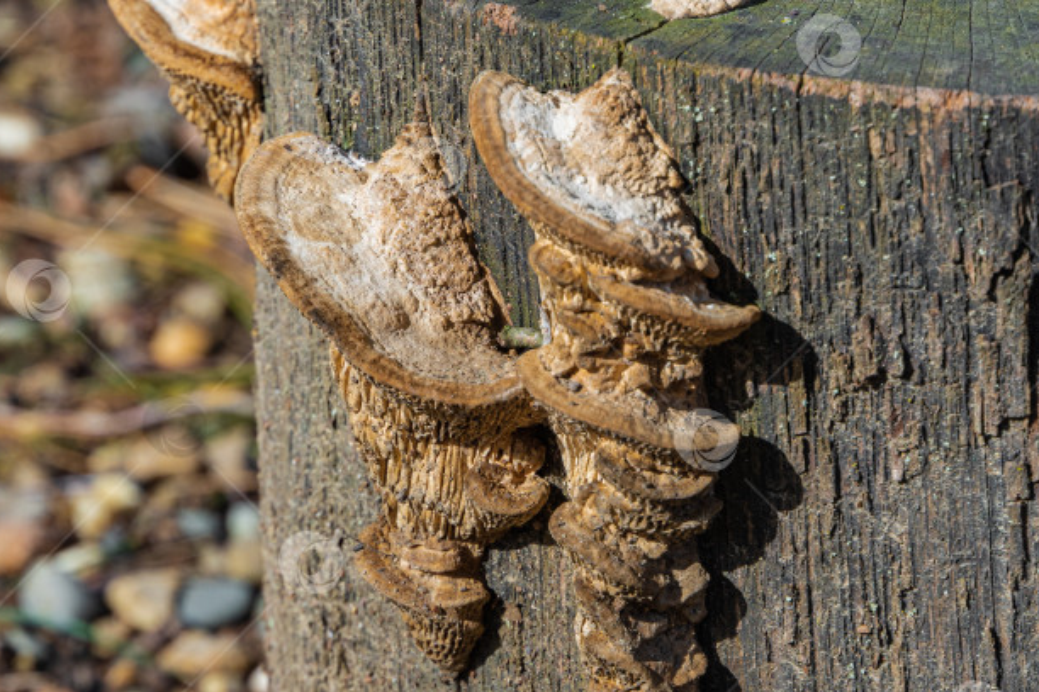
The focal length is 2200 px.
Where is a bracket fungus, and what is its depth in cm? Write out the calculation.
Location: (404, 362)
Edges: (333, 148), (466, 662)
Apparent size = √((466 − 333)² + (662 − 148)²) = 531 px
Physical size ≈ 8.4 cm
Depth = focal length × physical size / apparent size = 2200 × 8.4 / 531 = 34.8 cm
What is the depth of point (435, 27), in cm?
34.5
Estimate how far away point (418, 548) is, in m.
0.36
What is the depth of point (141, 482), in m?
0.61
